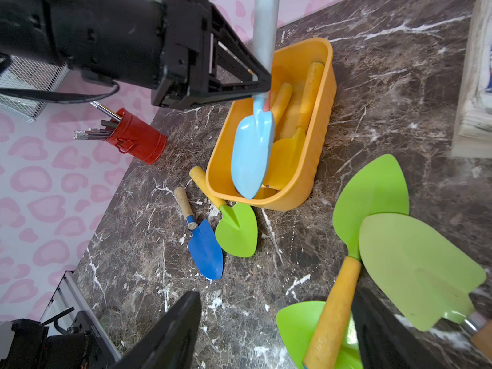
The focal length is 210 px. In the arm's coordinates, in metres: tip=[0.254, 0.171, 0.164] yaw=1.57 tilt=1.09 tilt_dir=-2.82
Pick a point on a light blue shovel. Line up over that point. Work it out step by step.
Light blue shovel: pixel (255, 132)
Spot straight below the gripper: (343, 310)
Gap right in the picture ≈ -0.053 m
Gap up in the picture ≈ 0.163 m
Picture right, in the arm's axes = (cos(yaw), sin(yaw)) = (cos(1.57), sin(1.57)) = (0.001, 1.000)
Picture up, in the arm's axes = (-sin(yaw), cos(yaw)) = (-1.000, 0.001)
Move = gap right × picture right + gap up × picture up = -0.053 × (0.001, 1.000) + 0.163 × (-1.000, 0.001) = (-0.163, -0.053) m
Target = tip + move = (0.254, 0.171) + (-0.163, -0.053) = (0.091, 0.118) m
Length of the move = √((-0.163)² + (-0.053)²) = 0.171 m
Lined up before the move (within 0.02 m)? 0.171 ≥ 0.02, so no
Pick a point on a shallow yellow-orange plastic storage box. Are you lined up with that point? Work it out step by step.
Shallow yellow-orange plastic storage box: pixel (294, 58)
Spot straight below the gripper: (343, 310)
Gap right in the picture ≈ -0.015 m
Gap up in the picture ≈ 0.332 m
Picture right, in the arm's axes = (cos(yaw), sin(yaw)) = (cos(1.57), sin(1.57)) = (0.001, 1.000)
Picture up, in the arm's axes = (-sin(yaw), cos(yaw)) = (-1.000, 0.001)
Move = gap right × picture right + gap up × picture up = -0.015 × (0.001, 1.000) + 0.332 × (-1.000, 0.001) = (-0.332, -0.015) m
Target = tip + move = (0.254, 0.171) + (-0.332, -0.015) = (-0.078, 0.156) m
Length of the move = √((-0.332)² + (-0.015)²) = 0.332 m
Lined up (within 0.02 m)? 0.332 ≥ 0.02, so no
